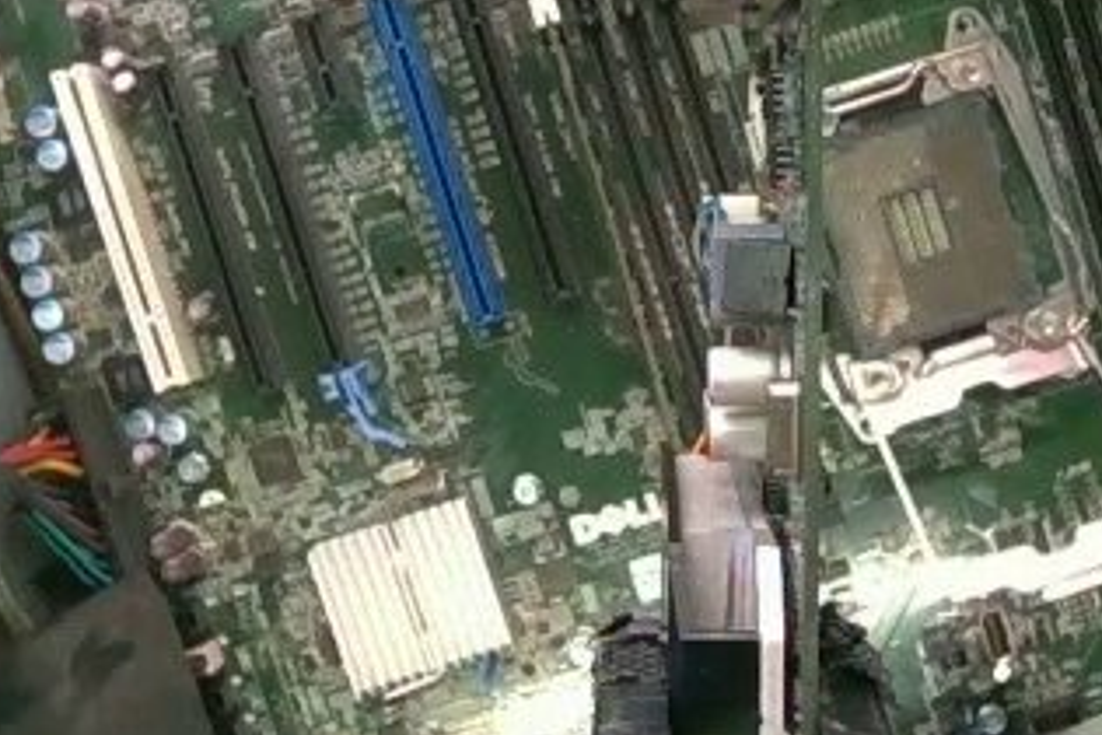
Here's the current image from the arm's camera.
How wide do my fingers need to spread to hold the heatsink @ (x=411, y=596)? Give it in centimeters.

Approx. 5 centimeters

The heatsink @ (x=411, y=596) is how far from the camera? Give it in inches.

Approx. 14 inches

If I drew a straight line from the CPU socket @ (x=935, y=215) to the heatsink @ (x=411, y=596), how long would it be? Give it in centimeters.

Approx. 17 centimeters

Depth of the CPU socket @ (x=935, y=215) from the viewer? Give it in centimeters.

Approx. 37 centimeters

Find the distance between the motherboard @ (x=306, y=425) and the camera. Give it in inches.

Approx. 14 inches

